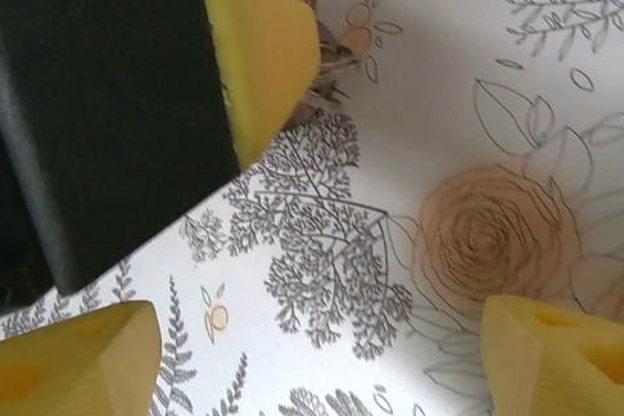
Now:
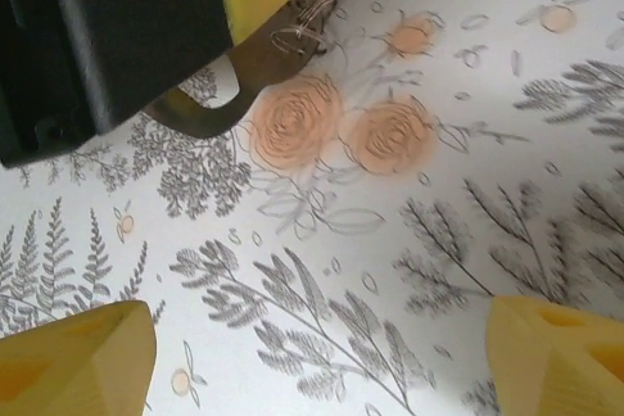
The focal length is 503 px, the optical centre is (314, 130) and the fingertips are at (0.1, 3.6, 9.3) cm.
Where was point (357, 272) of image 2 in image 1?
out of view
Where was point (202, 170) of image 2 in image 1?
[333, 274]
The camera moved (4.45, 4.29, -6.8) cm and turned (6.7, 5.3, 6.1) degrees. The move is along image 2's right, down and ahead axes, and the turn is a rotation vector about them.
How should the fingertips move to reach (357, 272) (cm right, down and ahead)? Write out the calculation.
In image 1: out of view, so can't triangulate
Depth by eye ≈ 16.1 cm
Right of the camera = (x - centre x) * depth / focal length = (357 - 314) * 16.1 / 503 = 1.4 cm
Down from the camera = (y - centre y) * depth / focal length = (272 - 130) * 16.1 / 503 = 4.5 cm
From the fingertips = (right, down, depth) - fingertips = (1.4, 4.5, 16.1) - (0.1, 3.6, 9.3) = (1.3, 0.9, 6.8) cm
Between the fingers? no
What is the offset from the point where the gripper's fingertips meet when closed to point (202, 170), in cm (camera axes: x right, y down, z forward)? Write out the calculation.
In image 1: (333, 274)
Lens distortion: small
With the camera's turn undone = (333, 274) rotated by (-6.7, -5.3, -6.1) degrees = (305, 339)
Disparity in y = 339 - 170 = 169 px
Pixels from centre = 339 - 130 = 209 px
Depth = (focal length * move down - pixels from centre * move ahead) / disparity = (503 * 4.29 - 209 * (-6.8)) / 169 = (2157.87 - (-1421.2)) / 169 = 3579.07 / 169 = 21.2 cm
Right of the camera = (x - centre x) * depth / focal length = (202 - 314) * 21.2 / 503 = -4.7 cm
Down from the camera = (y - centre y) * depth / focal length = (170 - 130) * 21.2 / 503 = 1.7 cm
From the fingertips = (right, down, depth) - fingertips = (-4.7, 1.7, 21.2) - (0.1, 3.6, 9.3) = (-4.8, -1.9, 11.9) cm
Between the fingers? no
